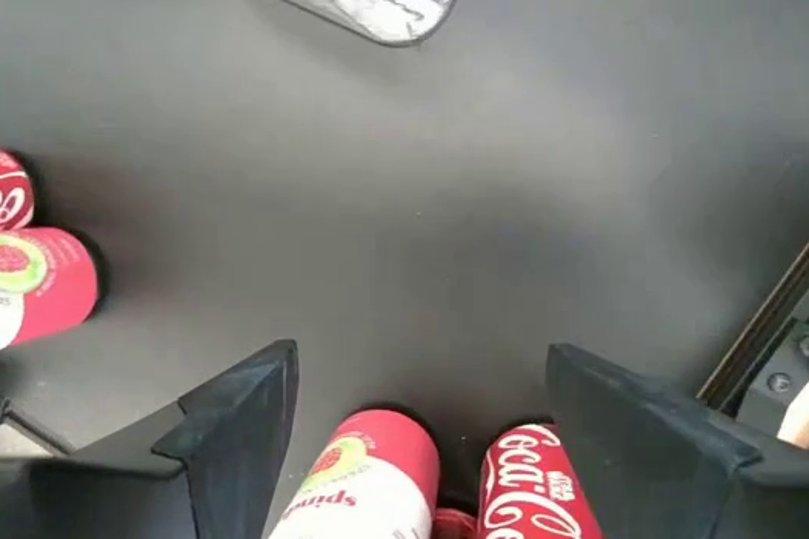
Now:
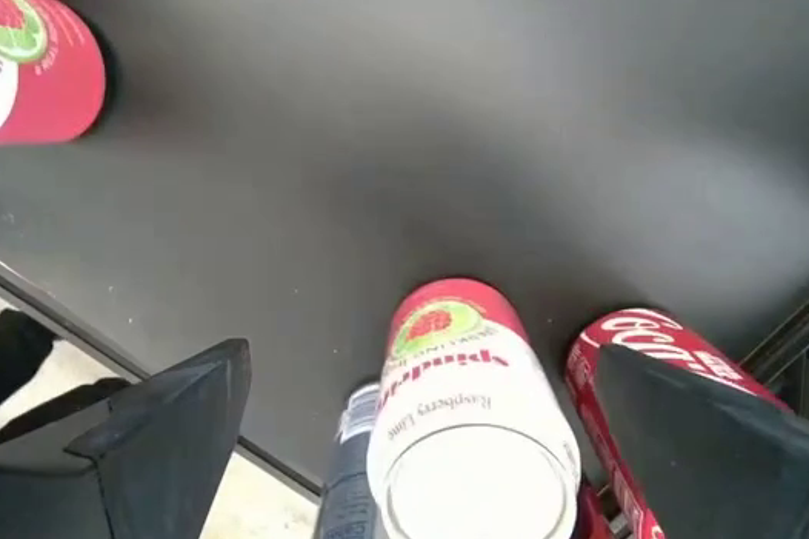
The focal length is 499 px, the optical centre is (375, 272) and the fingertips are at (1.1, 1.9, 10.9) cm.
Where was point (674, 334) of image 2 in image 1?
[544, 453]
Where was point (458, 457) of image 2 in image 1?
out of view
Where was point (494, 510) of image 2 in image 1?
out of view
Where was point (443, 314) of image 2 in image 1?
[337, 453]
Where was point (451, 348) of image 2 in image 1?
[320, 490]
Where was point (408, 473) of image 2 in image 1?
out of view
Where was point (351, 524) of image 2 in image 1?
out of view
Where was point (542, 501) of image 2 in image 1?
out of view
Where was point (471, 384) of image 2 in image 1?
[317, 525]
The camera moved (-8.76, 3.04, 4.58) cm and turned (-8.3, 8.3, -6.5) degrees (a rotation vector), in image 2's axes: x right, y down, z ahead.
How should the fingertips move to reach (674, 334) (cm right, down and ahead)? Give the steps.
Same point in image 1: (544, 453)
Lens distortion: small
Without the rotation = (544, 453) rotated by (8.3, -8.3, 6.5) degrees = (446, 383)
Disparity in x = 446 − 674 = -228 px
Pixels from centre = 446 − 375 = 71 px
Depth = (focal length × move right − pixels from centre × move ahead) ÷ disparity = (499 × (-8.76) − 71 × 4.58) ÷ (-228) = (-4371.24 − 325.18) ÷ (-228) = -4696.42 ÷ (-228) = 20.6 cm
Right of the camera ≈ 12.5 cm
Down from the camera ≈ 2.6 cm
From the fingertips = (right, down, depth) − fingertips = (12.5, 2.6, 20.6) − (1.1, 1.9, 10.9) = (11.4, 0.7, 9.7) cm
Between the fingers? no
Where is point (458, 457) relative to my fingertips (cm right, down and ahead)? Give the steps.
Same point in image 1: out of view, so can't triangulate
Depth by eye ≈ 14.3 cm
Right of the camera = (x − centre x) × depth ÷ focal length = (458 − 375) × 14.3 ÷ 499 = 2.4 cm
Down from the camera = (y − centre y) × depth ÷ focal length = (457 − 272) × 14.3 ÷ 499 = 5.3 cm
From the fingertips = (right, down, depth) − fingertips = (2.4, 5.3, 14.3) − (1.1, 1.9, 10.9) = (1.3, 3.4, 3.4) cm
Between the fingers? no
